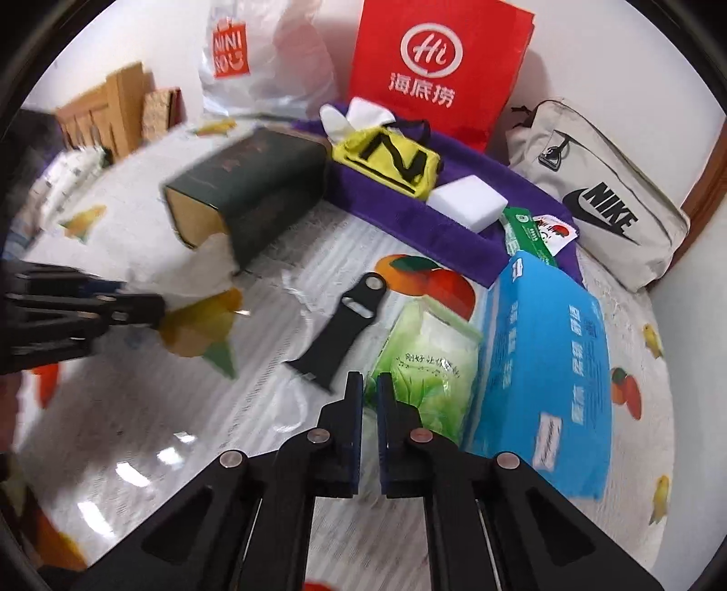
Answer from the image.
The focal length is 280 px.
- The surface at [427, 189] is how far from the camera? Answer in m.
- Roughly 0.248 m
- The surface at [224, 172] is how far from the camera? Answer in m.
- Roughly 0.153 m
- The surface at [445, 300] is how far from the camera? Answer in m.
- Roughly 0.208 m
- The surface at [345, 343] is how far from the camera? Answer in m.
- Roughly 0.171 m
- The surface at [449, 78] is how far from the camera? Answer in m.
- Roughly 0.267 m
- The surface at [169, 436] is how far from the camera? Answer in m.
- Roughly 0.116 m
